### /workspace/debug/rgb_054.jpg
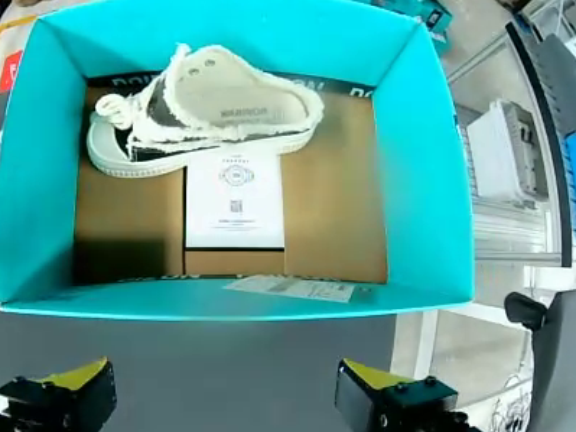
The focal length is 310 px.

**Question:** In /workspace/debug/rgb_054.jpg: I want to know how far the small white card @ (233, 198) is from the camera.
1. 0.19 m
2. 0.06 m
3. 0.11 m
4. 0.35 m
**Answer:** 4

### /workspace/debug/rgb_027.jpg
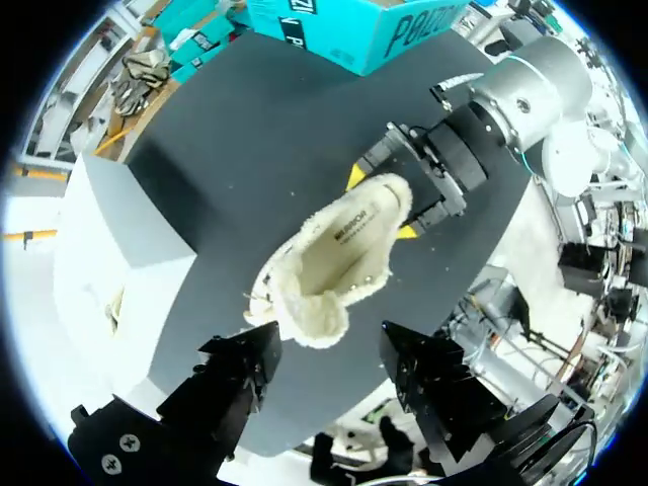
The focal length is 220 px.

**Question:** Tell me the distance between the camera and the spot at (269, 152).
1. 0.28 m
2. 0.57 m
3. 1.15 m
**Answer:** 1

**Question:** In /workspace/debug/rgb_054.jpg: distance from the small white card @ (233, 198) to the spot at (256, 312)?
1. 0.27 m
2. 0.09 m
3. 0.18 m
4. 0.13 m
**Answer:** 3

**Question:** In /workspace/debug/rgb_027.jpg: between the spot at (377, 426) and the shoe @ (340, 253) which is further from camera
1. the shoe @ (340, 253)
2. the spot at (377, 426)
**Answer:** 2

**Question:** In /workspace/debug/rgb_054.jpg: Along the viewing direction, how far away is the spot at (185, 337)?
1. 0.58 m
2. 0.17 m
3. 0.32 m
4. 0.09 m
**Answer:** 3

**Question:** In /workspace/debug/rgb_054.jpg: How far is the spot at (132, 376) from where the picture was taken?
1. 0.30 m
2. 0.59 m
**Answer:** 1

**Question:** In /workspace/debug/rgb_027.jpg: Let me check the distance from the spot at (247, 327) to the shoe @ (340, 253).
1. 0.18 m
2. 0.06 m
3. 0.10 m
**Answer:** 1

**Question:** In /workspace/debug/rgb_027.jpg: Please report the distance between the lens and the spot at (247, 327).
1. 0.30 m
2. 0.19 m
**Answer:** 1

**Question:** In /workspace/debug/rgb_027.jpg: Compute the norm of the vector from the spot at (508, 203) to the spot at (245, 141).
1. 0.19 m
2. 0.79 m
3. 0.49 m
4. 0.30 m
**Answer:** 3

